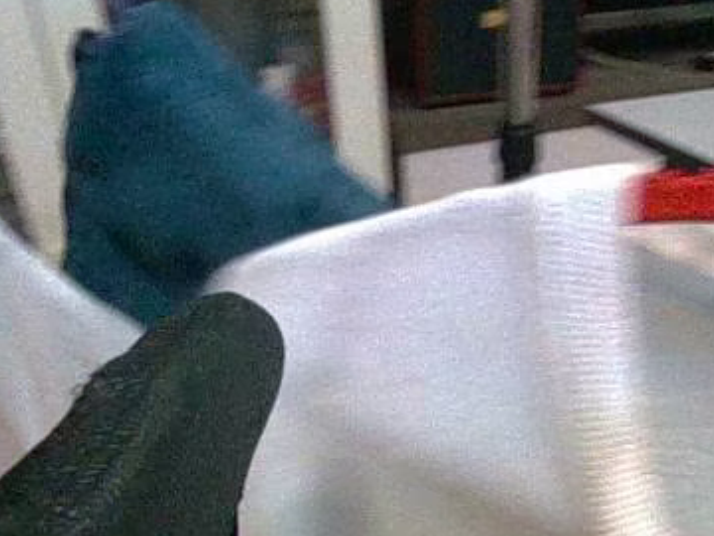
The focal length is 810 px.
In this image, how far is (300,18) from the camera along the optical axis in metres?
0.93

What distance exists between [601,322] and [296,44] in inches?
33.95

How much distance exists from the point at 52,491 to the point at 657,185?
10.1 cm

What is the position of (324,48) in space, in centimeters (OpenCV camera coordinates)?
(-3.5, -25.1, 94.2)

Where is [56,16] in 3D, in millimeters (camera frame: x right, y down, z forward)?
(-296, -250, 852)

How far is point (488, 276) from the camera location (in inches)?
5.77

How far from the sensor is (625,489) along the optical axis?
0.14 m

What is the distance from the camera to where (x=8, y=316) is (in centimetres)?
35.6

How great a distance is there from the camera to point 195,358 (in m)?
0.08

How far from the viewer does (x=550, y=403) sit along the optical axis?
147mm

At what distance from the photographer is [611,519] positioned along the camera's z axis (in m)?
0.14

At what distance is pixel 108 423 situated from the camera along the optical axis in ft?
0.23

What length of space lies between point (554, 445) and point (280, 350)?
0.07m

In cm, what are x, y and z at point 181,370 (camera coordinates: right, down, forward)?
(-1.6, 1.0, 7.9)

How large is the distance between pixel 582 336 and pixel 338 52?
848 mm

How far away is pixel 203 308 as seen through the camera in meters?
0.10
